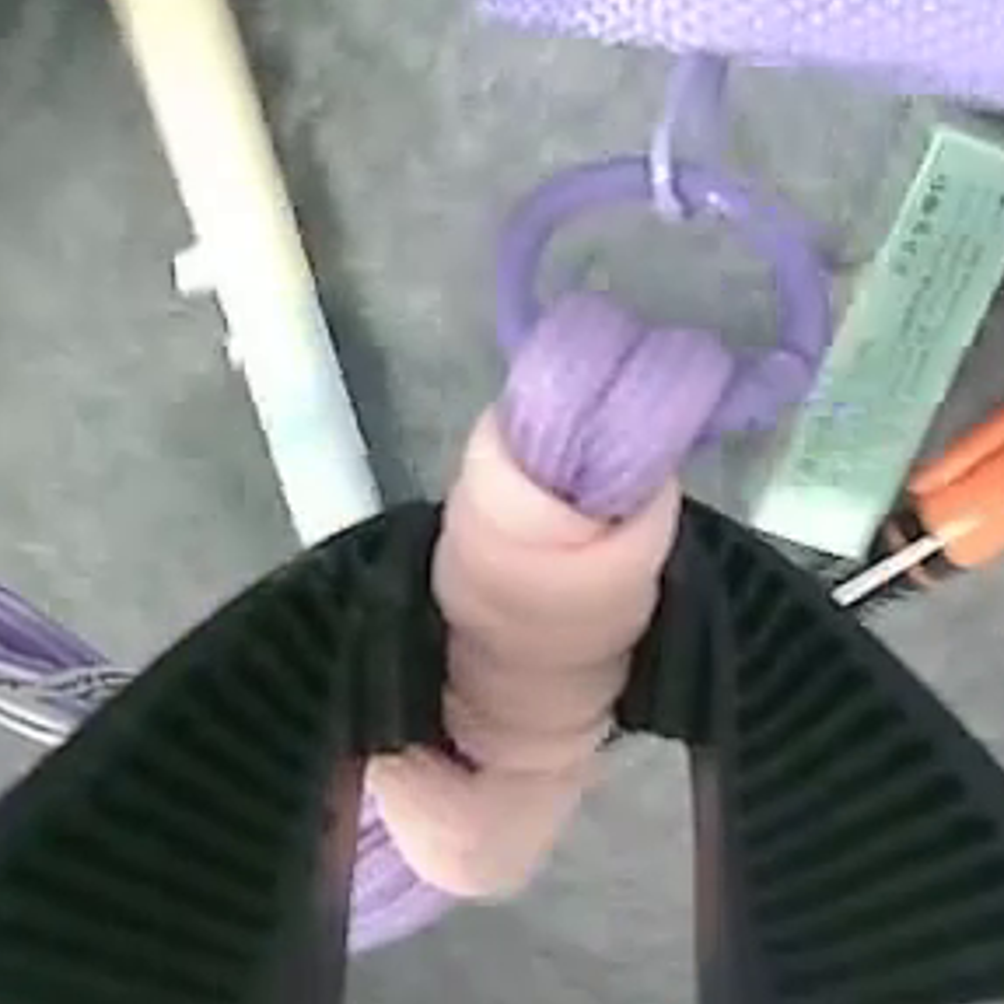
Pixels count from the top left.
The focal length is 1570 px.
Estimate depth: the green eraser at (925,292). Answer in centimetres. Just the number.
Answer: 19.8
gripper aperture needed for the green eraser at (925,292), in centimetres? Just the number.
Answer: 1.6
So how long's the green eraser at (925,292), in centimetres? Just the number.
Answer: 6.0
